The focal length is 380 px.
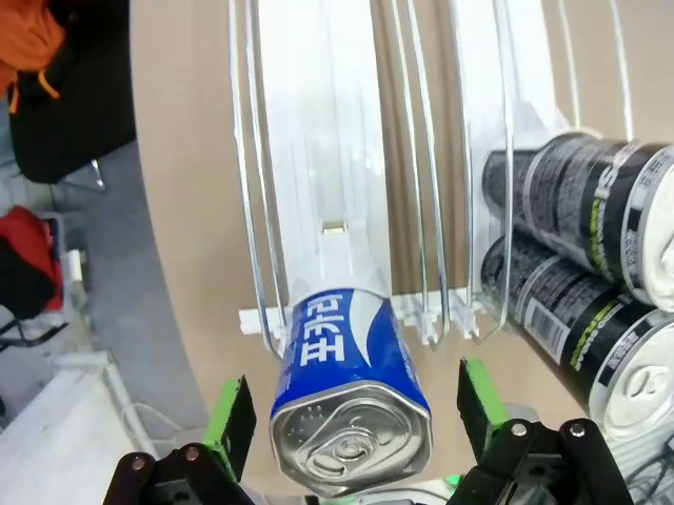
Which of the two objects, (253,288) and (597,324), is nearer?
(597,324)

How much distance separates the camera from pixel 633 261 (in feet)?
0.305

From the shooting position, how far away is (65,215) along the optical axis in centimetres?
108.4

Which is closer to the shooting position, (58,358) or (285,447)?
(285,447)

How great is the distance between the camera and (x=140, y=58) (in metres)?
0.201

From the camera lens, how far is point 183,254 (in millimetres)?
238

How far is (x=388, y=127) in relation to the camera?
217mm

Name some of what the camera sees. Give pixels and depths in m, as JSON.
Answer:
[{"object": "blue can", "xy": [348, 380], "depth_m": 0.105}]

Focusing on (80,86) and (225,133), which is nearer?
(225,133)

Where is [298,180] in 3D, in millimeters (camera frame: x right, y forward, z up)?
(-23, 221, 46)

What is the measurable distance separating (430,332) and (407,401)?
0.480 feet

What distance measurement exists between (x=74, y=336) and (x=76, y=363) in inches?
5.02

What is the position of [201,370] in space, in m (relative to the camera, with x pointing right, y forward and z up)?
(-0.101, 0.264, -0.084)

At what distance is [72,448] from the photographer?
39.21 inches

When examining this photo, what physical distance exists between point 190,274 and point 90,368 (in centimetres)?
145.8

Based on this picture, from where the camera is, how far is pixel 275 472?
296 millimetres

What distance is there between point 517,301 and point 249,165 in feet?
0.559

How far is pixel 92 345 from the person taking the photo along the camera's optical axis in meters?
1.284
